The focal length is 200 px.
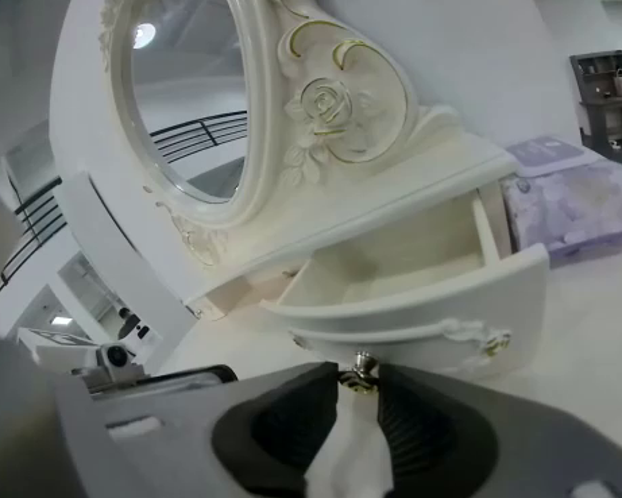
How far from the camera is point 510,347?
0.067 meters

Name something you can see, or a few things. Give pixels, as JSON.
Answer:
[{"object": "oval mirror", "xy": [189, 83]}]

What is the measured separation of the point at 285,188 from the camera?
324 mm

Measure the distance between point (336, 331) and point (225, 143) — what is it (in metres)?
5.482

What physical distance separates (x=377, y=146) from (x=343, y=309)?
199 millimetres

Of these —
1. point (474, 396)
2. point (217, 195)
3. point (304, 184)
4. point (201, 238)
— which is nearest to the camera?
point (474, 396)

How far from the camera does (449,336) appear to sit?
0.072 m

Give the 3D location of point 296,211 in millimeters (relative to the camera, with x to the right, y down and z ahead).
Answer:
(-25, -62, 342)

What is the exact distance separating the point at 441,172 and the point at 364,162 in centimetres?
14.1

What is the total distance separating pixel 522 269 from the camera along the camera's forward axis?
0.050 meters

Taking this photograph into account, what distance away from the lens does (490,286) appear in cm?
5.8

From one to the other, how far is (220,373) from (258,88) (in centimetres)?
29.9

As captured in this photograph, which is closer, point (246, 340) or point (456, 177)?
point (456, 177)

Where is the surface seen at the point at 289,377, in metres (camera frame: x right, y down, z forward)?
(-0.012, 0.057, 0.083)

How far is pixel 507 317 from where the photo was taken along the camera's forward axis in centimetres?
6.0

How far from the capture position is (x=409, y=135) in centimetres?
19.2

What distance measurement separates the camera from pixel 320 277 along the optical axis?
18.5 centimetres

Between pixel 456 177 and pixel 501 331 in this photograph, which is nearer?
pixel 501 331
